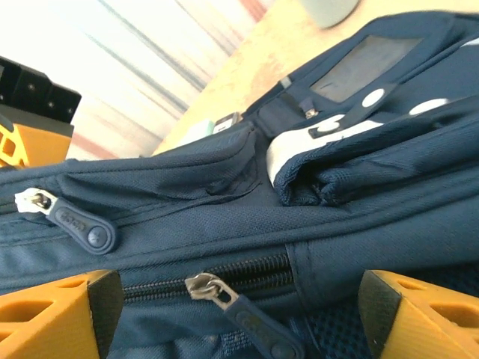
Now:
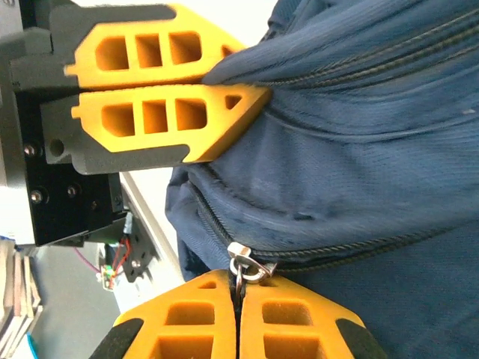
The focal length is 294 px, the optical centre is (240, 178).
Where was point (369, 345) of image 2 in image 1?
on the gripper
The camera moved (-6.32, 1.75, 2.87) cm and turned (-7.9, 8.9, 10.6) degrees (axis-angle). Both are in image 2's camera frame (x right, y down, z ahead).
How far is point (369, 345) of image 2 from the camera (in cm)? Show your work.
Same point in image 1: it moves with the camera, so can't triangulate
Estimated depth: about 5.5 cm
